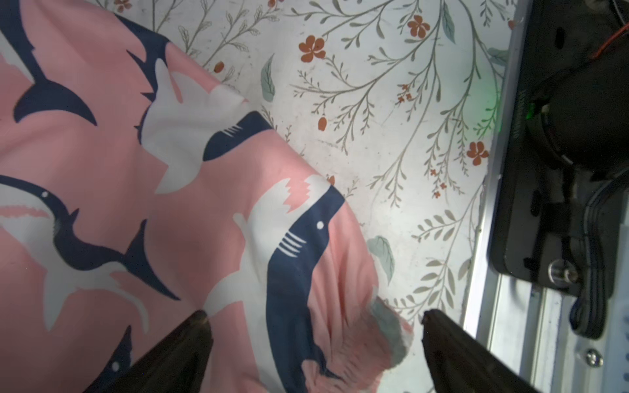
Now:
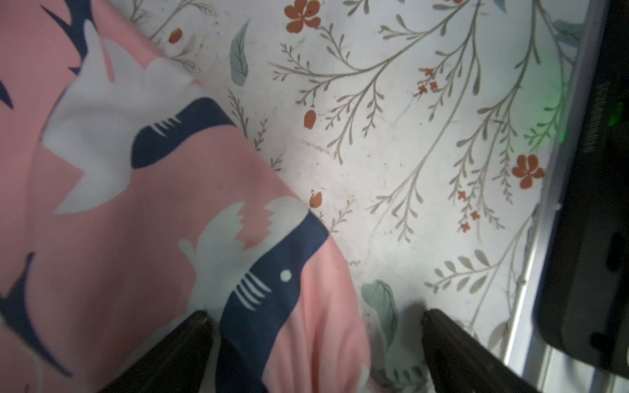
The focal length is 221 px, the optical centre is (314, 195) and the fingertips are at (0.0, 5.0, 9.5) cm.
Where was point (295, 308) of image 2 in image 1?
[326, 248]
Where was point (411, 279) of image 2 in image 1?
[401, 233]
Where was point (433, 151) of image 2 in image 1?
[411, 142]
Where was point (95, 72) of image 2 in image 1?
[167, 96]
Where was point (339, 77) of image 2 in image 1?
[341, 92]
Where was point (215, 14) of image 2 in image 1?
[248, 51]
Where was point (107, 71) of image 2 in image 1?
[176, 95]
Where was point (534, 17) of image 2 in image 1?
[474, 46]
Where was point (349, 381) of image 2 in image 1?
[365, 296]
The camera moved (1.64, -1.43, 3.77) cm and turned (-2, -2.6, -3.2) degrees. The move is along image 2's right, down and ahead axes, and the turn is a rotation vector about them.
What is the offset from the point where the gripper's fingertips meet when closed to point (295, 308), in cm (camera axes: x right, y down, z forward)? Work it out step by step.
In image 1: (326, 248)
Lens distortion: small
Corrected for the turn = (326, 248) rotated by (2, 2.6, 3.2) degrees = (333, 241)
Shift in y = 241 - 308 = -67 px
Pixels from centre = 241 - 195 = 46 px
Depth = (focal length · move down - pixels from centre · move ahead) / shift = (221 · (-1.43) - 46 · 3.77) / (-67) = (-316.03 - 173.42) / (-67) = -489.45 / (-67) = 7.3 cm
Right of the camera ≈ -0.6 cm
Down from the camera ≈ 3.5 cm
Offset = (right, down, depth) - fingertips = (-0.6, 3.5, 7.3) - (0.0, 5.0, 9.5) = (-0.6, -1.5, -2.2) cm
If I closed now, would that point be between the fingertips? no
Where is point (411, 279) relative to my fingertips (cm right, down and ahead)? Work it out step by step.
In image 1: (401, 233)
Lens distortion: small
Corrected for the turn = (401, 233) rotated by (2, 2.6, 3.2) degrees = (410, 231)
Shift in y = 231 - 279 = -48 px
Pixels from centre = 231 - 195 = 36 px
Depth = (focal length · move down - pixels from centre · move ahead) / shift = (221 · (-1.43) - 36 · 3.77) / (-48) = (-316.03 - 135.72) / (-48) = -451.75 / (-48) = 9.4 cm
Right of the camera ≈ 4.1 cm
Down from the camera ≈ 3.4 cm
Offset = (right, down, depth) - fingertips = (4.1, 3.4, 9.4) - (0.0, 5.0, 9.5) = (4.1, -1.6, -0.1) cm
If I closed now, would that point be between the fingertips? maybe
